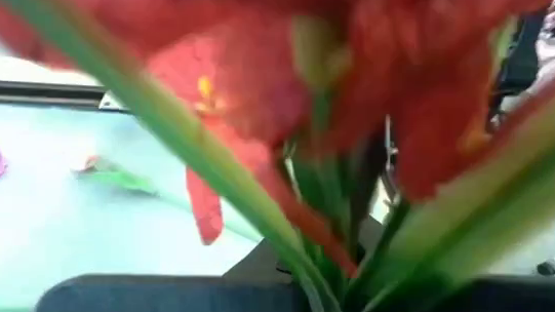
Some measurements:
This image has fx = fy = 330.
The distance between the lens and the surface at (190, 238) is 40.3 cm.
Of the surface at (29, 258) and the surface at (80, 192), nearest the camera position is the surface at (29, 258).
Comparing how far the surface at (17, 299) and the surface at (131, 190) are from the camera, the nearer is the surface at (17, 299).
Of the surface at (32, 159) and the surface at (510, 64), the more remote from the camera is the surface at (510, 64).
Taking depth into account, the surface at (29, 258) and the surface at (32, 159) are 16.3 cm apart.
The segment joining the surface at (131, 190) and the surface at (510, 64) has a length of 65.1 cm.
As the crow flies, the surface at (17, 299) to the surface at (190, 238) is 17.0 cm.
